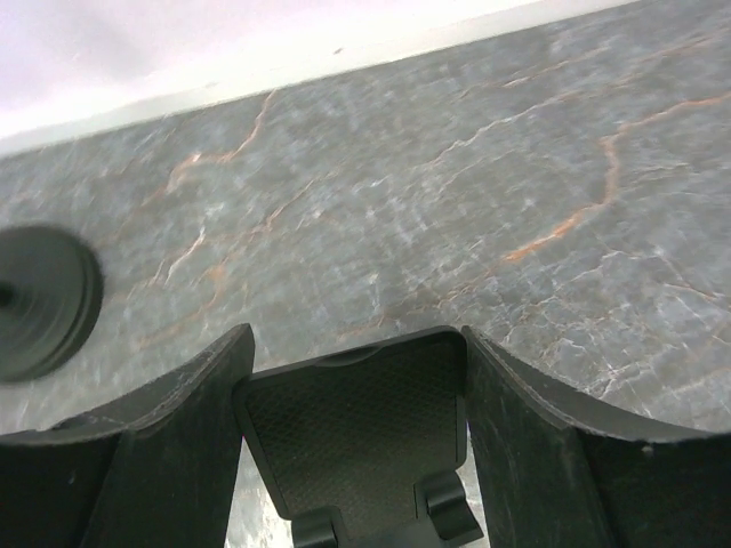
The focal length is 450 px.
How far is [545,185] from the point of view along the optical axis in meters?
0.282

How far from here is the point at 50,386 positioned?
28.9 centimetres

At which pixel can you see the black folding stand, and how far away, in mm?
[353,422], 131 mm

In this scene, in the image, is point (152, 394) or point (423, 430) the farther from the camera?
point (423, 430)

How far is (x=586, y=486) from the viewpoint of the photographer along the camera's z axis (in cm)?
6.2

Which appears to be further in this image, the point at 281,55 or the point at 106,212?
the point at 281,55

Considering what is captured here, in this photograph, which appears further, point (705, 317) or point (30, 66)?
point (30, 66)

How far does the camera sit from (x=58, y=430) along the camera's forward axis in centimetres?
7.0

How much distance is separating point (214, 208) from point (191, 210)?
0.017 meters

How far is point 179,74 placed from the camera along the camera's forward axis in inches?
13.80

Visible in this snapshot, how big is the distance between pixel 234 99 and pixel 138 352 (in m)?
0.194

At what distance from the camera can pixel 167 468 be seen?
7.6 cm

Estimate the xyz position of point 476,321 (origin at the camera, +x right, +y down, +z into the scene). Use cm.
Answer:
(6.7, 2.7, 26.3)

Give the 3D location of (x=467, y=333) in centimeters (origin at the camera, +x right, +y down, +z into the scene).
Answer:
(3.2, 1.8, 13.5)

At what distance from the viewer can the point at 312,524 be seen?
141 millimetres

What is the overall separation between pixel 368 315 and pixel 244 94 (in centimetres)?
19.9

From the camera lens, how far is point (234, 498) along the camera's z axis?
254 millimetres
